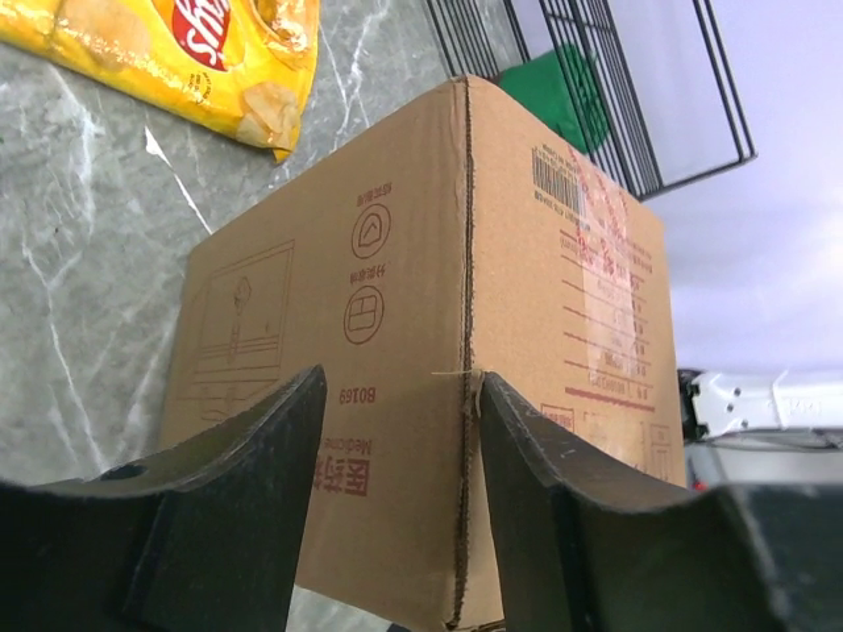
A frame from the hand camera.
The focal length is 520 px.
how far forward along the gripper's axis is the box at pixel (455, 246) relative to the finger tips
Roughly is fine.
0.04 metres

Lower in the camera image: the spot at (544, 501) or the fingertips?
the spot at (544, 501)

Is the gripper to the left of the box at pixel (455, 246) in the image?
yes

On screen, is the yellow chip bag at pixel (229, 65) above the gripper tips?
yes

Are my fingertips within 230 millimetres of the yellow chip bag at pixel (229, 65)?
no

